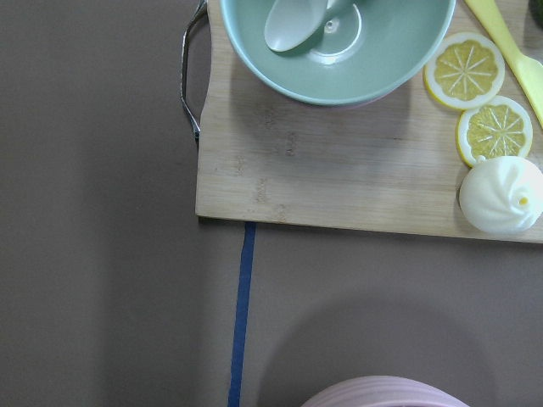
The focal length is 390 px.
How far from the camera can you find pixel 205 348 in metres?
0.327

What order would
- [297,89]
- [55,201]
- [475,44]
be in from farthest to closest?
[55,201]
[475,44]
[297,89]

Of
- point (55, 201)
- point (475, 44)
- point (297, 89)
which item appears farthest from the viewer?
point (55, 201)

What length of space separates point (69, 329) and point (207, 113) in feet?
0.702

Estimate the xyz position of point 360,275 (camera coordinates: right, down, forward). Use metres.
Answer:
(0.072, 0.060, 0.321)

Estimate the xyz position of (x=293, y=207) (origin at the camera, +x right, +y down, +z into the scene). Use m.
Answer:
(0.017, 0.004, 0.311)

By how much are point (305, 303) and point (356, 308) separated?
0.140ft

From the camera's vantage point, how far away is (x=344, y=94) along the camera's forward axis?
0.817ft

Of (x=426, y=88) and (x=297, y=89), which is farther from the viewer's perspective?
(x=426, y=88)

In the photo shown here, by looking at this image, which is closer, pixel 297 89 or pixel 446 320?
pixel 297 89

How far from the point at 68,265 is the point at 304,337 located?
0.204 m

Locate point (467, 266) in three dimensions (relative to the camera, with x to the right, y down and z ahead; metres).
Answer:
(0.159, 0.052, 0.319)

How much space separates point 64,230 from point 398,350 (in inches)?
11.55

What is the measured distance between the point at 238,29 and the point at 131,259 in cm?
19.8

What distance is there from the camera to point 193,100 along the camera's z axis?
31.3 cm

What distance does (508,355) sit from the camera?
324mm

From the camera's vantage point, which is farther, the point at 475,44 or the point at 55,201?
the point at 55,201

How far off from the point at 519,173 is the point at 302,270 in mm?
175

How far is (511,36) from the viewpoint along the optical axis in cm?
30.0

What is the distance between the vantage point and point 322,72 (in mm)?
279

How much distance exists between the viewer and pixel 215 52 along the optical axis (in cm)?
30.1

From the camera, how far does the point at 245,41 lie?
25.5 centimetres

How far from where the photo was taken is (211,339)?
32.7 cm
